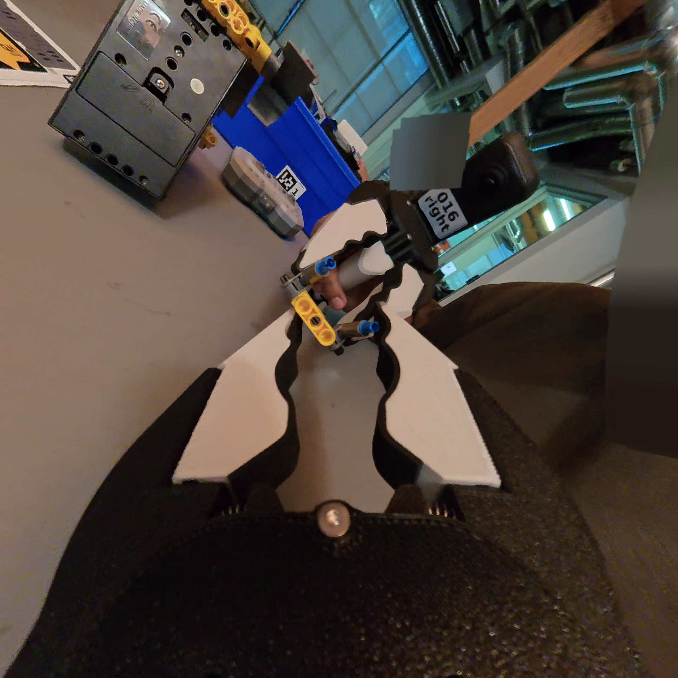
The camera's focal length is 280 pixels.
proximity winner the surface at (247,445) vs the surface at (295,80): the surface at (247,445)
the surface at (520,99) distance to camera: 224.6 cm
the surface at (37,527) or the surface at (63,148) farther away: the surface at (63,148)
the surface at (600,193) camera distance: 260.3 cm
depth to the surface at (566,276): 272.5 cm
